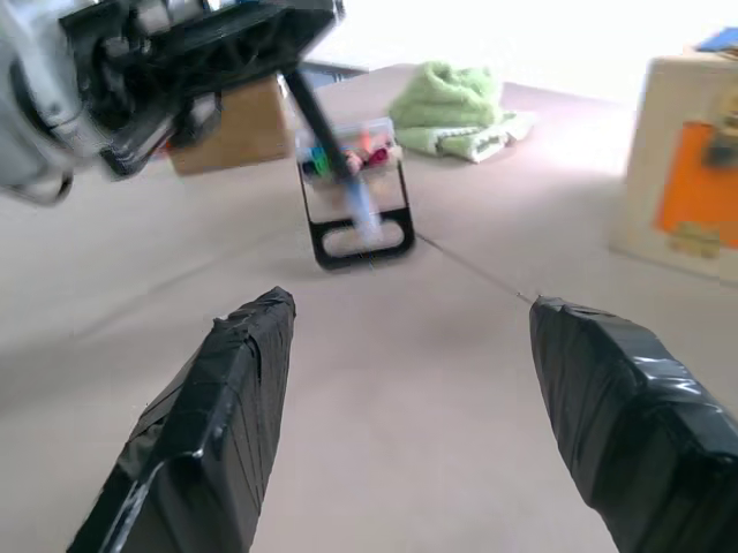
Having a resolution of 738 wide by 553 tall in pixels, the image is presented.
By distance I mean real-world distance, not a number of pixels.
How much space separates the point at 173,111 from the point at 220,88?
2.2 cm

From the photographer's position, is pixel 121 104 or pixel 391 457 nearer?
pixel 121 104

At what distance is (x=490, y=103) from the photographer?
468 mm

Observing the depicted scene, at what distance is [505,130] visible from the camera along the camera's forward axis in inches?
17.97

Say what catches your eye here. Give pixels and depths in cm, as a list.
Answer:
- pen holder (378, 157): 32.5 cm

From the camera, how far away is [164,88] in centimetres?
17.1

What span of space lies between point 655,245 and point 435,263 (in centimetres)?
14.2

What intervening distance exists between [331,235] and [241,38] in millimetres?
206

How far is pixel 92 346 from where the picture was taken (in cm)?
31.0

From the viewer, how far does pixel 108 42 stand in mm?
168

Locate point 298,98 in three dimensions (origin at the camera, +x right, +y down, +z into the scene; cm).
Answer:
(-3.0, -8.0, 20.3)

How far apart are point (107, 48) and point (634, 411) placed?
199mm

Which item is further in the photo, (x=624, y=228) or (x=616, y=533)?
(x=624, y=228)

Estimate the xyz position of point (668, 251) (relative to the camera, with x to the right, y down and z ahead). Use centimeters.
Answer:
(19.0, -1.6, 28.1)

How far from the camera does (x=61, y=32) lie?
16.2 centimetres

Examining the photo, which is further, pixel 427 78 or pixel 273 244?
pixel 427 78

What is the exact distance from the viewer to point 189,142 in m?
0.200

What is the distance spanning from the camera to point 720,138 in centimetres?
23.4
